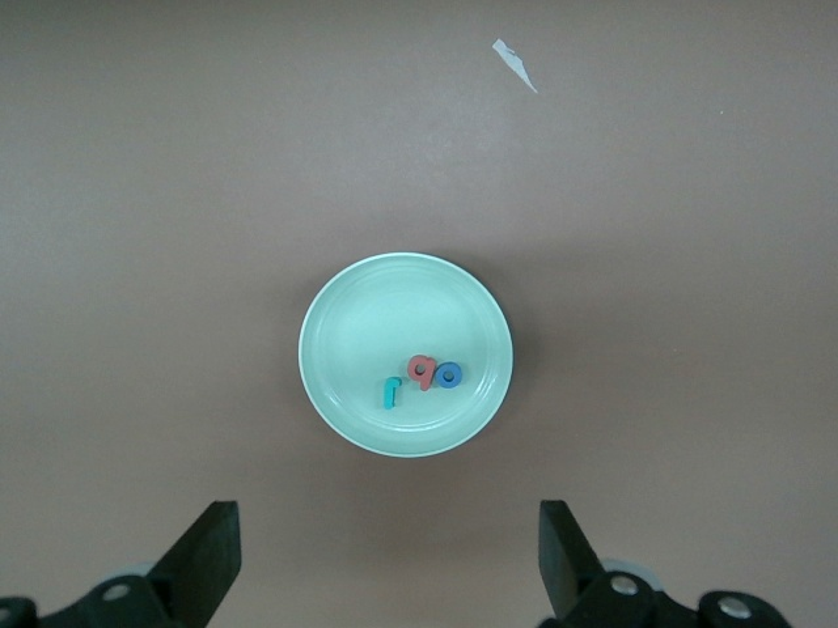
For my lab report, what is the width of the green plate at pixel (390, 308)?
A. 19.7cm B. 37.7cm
A. 19.7cm
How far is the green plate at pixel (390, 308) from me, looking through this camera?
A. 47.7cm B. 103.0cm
A. 47.7cm
